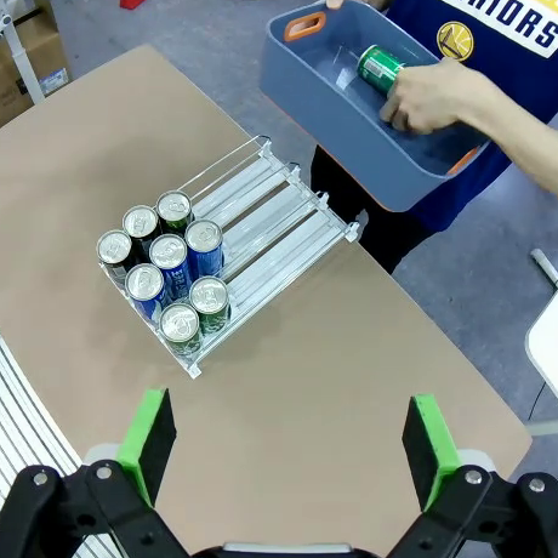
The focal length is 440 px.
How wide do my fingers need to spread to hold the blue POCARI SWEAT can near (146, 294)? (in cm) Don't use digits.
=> Five centimetres.
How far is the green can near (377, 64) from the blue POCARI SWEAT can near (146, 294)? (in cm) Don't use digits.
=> Forty-four centimetres.
